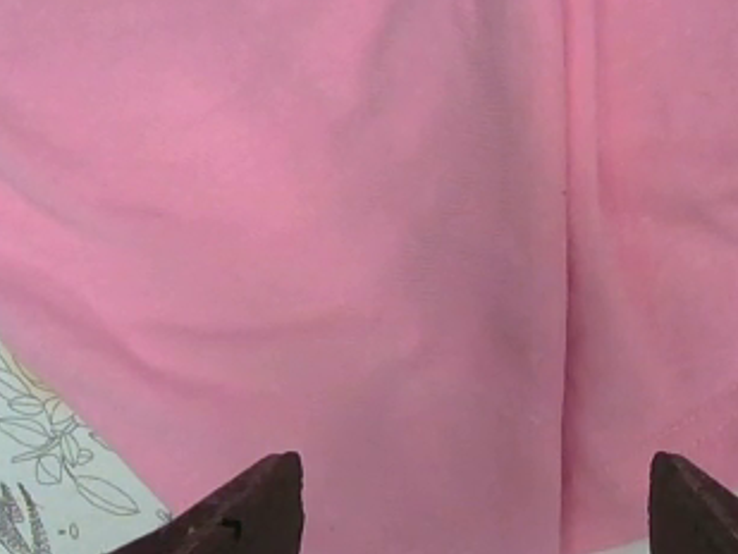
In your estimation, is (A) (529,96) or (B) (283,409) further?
(B) (283,409)

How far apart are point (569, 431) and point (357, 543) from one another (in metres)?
0.064

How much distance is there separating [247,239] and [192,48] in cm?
5.1

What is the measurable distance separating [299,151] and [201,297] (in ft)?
0.155

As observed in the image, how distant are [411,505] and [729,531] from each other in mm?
138

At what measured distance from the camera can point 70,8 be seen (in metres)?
0.263

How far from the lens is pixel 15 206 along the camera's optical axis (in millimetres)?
270

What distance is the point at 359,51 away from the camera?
24.1cm

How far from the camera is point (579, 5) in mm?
216

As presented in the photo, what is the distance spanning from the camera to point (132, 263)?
26.2cm

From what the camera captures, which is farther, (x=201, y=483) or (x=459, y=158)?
(x=201, y=483)

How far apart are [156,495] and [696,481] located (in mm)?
180

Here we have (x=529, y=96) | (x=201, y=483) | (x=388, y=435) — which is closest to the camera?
(x=529, y=96)

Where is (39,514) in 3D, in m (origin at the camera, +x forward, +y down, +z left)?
(0.279, 0.069, 0.095)

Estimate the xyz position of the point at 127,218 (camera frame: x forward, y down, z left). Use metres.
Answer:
(0.262, -0.015, 0.064)

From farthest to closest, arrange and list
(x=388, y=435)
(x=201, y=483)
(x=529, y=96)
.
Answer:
(x=201, y=483) > (x=388, y=435) > (x=529, y=96)

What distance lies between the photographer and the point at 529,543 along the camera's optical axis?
21.8cm

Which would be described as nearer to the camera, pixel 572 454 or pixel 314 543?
pixel 572 454

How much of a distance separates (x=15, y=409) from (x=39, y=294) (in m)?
0.036

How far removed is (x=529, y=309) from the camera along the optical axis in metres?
0.216

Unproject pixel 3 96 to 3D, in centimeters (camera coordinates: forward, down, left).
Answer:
(27.0, -4.8, 9.7)

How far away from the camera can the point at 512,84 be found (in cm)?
21.5

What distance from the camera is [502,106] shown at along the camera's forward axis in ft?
0.715
